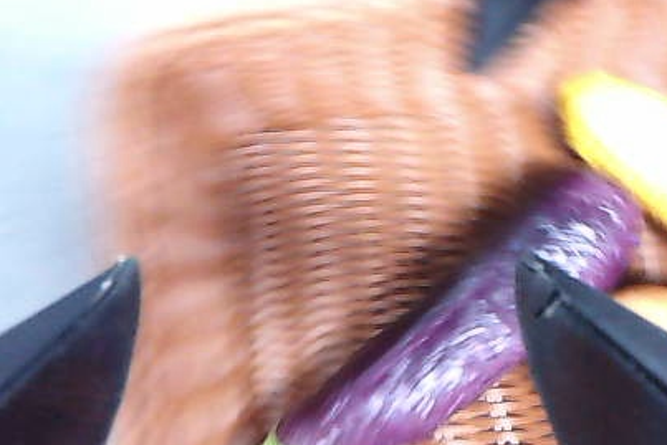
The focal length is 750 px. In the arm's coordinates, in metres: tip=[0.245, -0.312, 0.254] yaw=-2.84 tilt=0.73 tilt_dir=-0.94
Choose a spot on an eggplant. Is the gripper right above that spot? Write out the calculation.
Eggplant: pixel (465, 344)
Spot straight below the gripper: (433, 328)
Gap right in the image ≈ 0.010 m
Gap up in the image ≈ -0.005 m
Image right, in the arm's axes = (cos(yaw), sin(yaw)) = (cos(-2.84), sin(-2.84)) = (-0.955, -0.297)
Image up, in the arm's axes = (-sin(yaw), cos(yaw)) = (0.297, -0.955)
Move = gap right · image right + gap up · image up = 0.010 · (-0.955, -0.297) + (-0.005) · (0.297, -0.955) = (-0.011, 0.002) m
Target = tip + move = (0.245, -0.312) + (-0.011, 0.002) = (0.234, -0.310) m
Distance to move = √((-0.011)² + 0.002²) = 0.011 m
Lined up (within 0.02 m)? 0.011 < 0.02, so yes
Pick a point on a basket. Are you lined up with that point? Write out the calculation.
Basket: pixel (285, 161)
Spot straight below the gripper: (433, 328)
Gap right in the image ≈ -0.054 m
Gap up in the image ≈ 0.062 m
Image right, in the arm's axes = (cos(yaw), sin(yaw)) = (cos(-2.84), sin(-2.84)) = (-0.955, -0.297)
Image up, in the arm's axes = (-sin(yaw), cos(yaw)) = (0.297, -0.955)
Move = gap right · image right + gap up · image up = -0.054 · (-0.955, -0.297) + 0.062 · (0.297, -0.955) = (0.070, -0.043) m
Target = tip + move = (0.245, -0.312) + (0.070, -0.043) = (0.315, -0.355) m
Distance to move = √(0.070² + (-0.043)²) = 0.082 m
Lined up (within 0.02 m)? 0.082 ≥ 0.02, so no
